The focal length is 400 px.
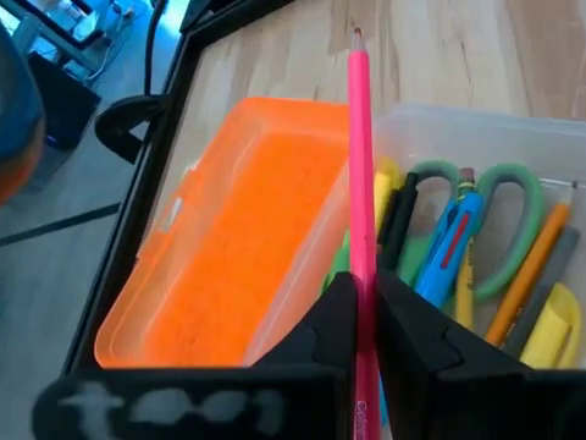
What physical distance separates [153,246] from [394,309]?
25.5cm

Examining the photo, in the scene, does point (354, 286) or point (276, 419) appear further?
point (354, 286)

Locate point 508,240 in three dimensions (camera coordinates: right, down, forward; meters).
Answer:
(0.098, 0.009, 0.171)

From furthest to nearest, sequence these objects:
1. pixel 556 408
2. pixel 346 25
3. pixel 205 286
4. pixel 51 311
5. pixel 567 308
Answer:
pixel 51 311
pixel 346 25
pixel 205 286
pixel 567 308
pixel 556 408

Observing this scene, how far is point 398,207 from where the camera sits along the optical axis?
0.636 feet

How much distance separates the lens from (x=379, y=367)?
0.089m

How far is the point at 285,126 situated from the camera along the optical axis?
29.8 cm

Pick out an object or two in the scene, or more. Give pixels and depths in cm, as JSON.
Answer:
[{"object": "thin pink pencil", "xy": [358, 160], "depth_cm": 10.8}]

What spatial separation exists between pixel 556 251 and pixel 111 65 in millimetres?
3674

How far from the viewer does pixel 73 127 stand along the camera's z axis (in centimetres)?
294.6

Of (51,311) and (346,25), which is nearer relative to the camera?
(346,25)

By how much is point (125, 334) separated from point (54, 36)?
11.914 feet

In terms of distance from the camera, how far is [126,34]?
3414mm

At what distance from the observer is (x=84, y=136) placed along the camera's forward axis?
9.792 feet

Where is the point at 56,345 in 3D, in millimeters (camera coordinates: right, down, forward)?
(-1123, 600, 1996)

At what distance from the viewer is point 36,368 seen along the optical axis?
2.007m

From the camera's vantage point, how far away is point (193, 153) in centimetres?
38.4

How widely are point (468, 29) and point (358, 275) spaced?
231 millimetres
